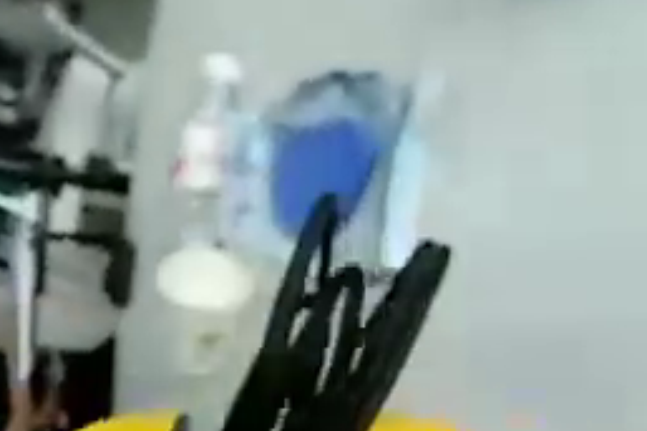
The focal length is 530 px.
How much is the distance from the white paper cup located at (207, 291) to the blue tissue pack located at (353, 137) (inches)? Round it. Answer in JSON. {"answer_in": 6}
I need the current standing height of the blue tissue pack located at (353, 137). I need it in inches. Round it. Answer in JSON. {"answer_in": 1}
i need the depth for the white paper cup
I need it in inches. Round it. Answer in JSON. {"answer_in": 15}
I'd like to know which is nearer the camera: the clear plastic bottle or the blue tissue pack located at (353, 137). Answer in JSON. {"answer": "blue tissue pack"}
